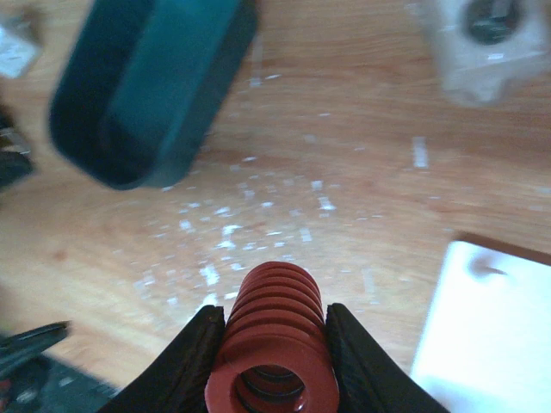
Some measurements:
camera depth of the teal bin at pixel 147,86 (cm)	38
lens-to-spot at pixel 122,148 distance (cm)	38
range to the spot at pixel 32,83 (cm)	45
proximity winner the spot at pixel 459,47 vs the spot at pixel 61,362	spot at pixel 459,47
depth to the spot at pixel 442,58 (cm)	25
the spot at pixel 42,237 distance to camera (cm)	41
